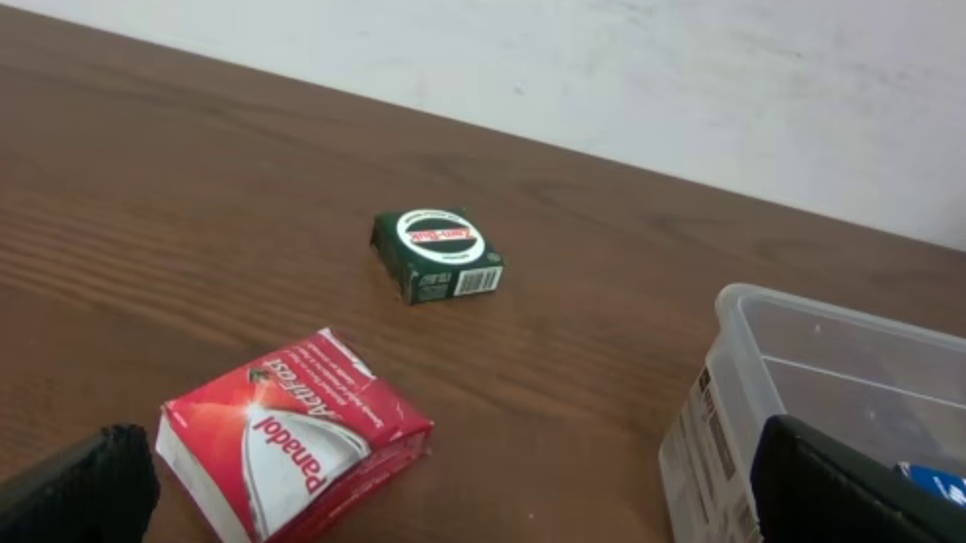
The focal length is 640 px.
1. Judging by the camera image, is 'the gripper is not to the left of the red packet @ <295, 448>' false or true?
true
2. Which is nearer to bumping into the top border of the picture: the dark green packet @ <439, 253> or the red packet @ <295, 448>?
the dark green packet
